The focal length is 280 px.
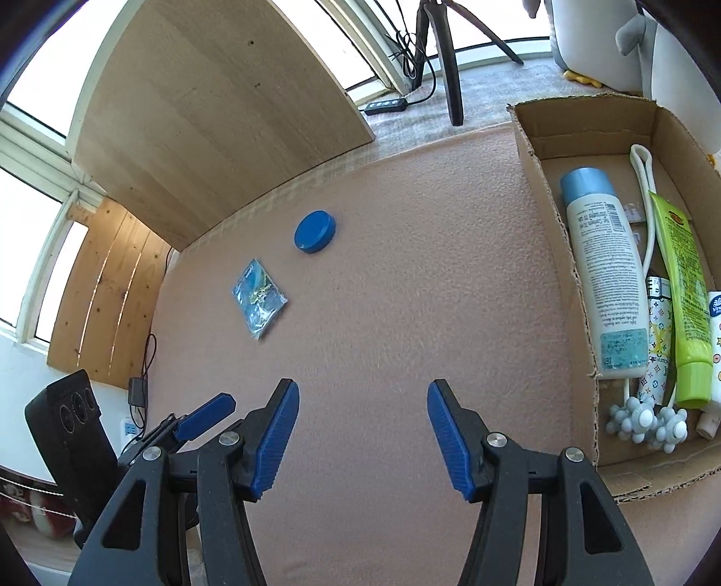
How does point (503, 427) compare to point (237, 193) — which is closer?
point (503, 427)

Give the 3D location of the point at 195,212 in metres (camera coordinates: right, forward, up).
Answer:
(-0.326, 0.452, 0.198)

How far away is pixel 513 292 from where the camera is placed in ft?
0.569

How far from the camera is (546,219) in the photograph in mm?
148

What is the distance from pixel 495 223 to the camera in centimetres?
19.5

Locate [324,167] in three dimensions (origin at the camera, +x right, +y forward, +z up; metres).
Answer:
(-0.051, 0.344, 0.200)

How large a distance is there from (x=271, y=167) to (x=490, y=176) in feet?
1.010

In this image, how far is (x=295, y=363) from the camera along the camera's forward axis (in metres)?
0.257

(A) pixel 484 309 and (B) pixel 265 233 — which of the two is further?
(B) pixel 265 233

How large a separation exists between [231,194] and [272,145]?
134mm

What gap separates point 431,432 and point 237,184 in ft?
1.460

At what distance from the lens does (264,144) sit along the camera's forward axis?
1.059 ft

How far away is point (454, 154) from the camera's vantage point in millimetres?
236

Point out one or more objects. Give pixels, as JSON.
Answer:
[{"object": "white bottle", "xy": [602, 275]}, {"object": "massage roller", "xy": [644, 419]}, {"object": "green tube", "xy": [680, 288]}, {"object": "cardboard box", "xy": [559, 288]}]

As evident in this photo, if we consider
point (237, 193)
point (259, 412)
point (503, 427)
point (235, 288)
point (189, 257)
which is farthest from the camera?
point (189, 257)

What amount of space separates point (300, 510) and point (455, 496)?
0.464ft

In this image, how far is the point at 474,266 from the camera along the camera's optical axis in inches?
7.66

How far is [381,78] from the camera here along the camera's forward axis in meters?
0.310
